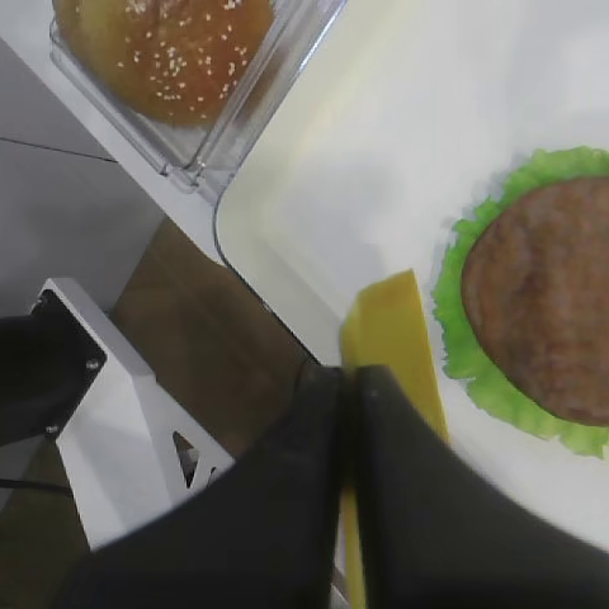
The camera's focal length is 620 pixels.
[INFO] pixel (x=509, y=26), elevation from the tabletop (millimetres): 0
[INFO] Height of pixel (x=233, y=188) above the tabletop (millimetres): 23
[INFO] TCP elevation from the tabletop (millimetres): 172
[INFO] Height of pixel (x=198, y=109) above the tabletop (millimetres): 38
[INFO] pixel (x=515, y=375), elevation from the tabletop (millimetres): 41
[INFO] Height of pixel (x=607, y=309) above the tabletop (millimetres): 42
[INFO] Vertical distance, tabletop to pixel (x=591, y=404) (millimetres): 40
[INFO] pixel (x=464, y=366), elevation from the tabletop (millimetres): 18
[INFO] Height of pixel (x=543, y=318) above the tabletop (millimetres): 42
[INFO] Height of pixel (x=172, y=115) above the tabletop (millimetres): 43
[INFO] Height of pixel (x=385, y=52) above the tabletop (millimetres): 0
